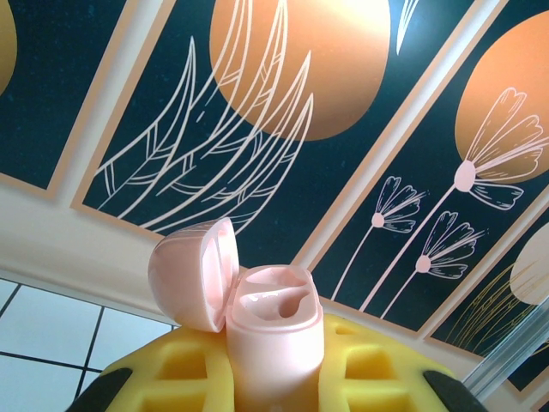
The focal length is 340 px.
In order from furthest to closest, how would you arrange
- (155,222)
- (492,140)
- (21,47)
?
(492,140) → (155,222) → (21,47)

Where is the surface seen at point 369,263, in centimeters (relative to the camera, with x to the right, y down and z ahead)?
(16.6, 9.7, 58.5)

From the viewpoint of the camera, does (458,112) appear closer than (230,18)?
No

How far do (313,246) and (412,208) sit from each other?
0.574 feet

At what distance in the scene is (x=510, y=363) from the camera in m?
0.774

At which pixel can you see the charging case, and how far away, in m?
[274, 335], 0.062 m

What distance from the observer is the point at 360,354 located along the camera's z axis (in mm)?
71

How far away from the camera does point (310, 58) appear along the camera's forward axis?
1.364 feet

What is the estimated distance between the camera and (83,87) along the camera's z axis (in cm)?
37.4

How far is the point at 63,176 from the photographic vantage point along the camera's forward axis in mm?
410

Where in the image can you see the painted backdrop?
(326, 77)

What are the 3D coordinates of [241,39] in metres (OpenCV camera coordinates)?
(-0.036, -0.194, 0.389)

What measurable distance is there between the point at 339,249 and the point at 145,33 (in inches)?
15.91

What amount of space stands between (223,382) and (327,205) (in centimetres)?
46.3

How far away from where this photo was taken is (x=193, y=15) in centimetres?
36.8

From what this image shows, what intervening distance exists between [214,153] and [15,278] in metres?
0.293

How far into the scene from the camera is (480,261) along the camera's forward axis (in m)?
0.649

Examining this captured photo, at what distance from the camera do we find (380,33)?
0.421 m

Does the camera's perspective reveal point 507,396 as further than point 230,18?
Yes
